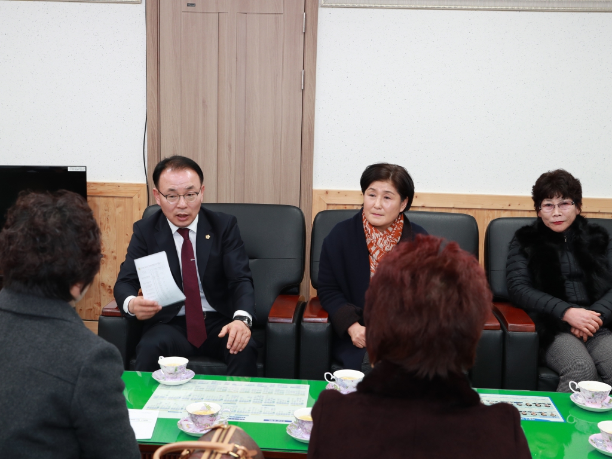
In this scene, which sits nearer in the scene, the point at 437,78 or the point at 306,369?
the point at 306,369

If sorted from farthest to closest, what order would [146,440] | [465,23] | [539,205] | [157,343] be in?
1. [465,23]
2. [539,205]
3. [157,343]
4. [146,440]

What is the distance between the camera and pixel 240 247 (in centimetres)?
249

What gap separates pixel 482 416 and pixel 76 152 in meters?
3.00

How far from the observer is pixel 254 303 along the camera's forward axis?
2649 millimetres

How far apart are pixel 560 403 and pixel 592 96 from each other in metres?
2.07

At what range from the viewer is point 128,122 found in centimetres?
328

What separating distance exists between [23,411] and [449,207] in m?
2.63

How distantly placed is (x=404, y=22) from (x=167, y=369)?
7.56 ft

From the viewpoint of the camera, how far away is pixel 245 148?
326 cm

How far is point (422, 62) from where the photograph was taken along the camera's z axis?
3.14m

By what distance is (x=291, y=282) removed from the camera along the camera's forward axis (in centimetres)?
270

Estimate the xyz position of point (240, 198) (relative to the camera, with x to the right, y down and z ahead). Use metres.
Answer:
(-0.38, -0.18, 3.31)

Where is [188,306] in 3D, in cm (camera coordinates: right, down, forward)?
(-48, 32, 232)

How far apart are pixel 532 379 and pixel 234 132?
2.02 metres

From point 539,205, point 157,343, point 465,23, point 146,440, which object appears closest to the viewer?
point 146,440

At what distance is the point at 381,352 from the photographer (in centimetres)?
94

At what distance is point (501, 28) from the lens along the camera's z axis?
3.10 metres

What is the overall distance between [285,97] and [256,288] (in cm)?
116

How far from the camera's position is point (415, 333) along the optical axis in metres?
0.90

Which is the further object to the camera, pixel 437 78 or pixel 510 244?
pixel 437 78

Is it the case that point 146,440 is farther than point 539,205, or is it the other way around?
point 539,205

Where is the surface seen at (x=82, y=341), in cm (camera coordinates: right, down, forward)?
(-40, 20, 100)
